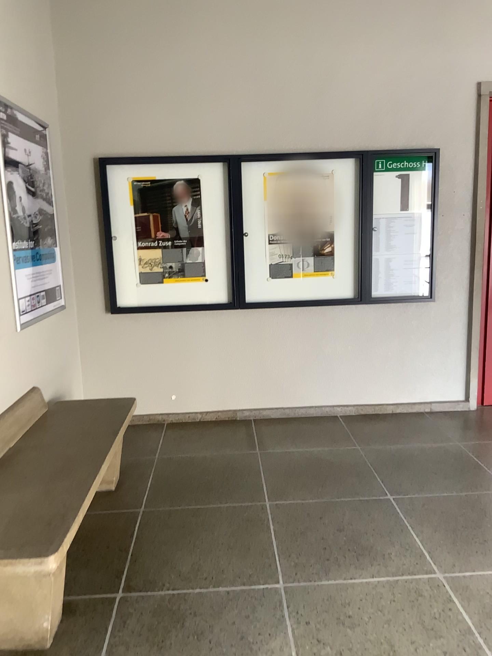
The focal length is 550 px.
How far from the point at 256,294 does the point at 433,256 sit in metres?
1.38

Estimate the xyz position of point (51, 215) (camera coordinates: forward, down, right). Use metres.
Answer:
(3.55, -0.72, -1.27)

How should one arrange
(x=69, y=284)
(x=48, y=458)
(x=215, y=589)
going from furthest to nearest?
1. (x=69, y=284)
2. (x=48, y=458)
3. (x=215, y=589)

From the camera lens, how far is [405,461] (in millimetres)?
3430

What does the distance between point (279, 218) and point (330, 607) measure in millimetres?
2709

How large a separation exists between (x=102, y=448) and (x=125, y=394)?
1.65 meters

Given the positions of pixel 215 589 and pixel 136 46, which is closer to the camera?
pixel 215 589

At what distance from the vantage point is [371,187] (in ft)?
13.3

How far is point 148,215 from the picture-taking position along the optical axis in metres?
4.01

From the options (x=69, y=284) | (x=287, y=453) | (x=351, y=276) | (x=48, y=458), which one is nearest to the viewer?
(x=48, y=458)

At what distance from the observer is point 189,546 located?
2.59 meters

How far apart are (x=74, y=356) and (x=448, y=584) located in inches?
112

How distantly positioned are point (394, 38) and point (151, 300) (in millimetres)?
2575

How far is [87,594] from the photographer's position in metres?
2.26

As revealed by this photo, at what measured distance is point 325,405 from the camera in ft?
14.3

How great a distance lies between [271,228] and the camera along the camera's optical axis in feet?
13.4

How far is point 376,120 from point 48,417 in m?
3.02

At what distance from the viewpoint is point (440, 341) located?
4.30m

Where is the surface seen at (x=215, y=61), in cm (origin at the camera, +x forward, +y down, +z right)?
(387, -187, -22)

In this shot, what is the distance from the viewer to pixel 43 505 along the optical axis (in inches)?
82.4

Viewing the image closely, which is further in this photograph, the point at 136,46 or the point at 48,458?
the point at 136,46

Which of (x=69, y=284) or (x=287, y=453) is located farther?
(x=69, y=284)

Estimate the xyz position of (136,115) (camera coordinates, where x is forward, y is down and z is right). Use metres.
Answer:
(3.90, -1.50, -0.79)
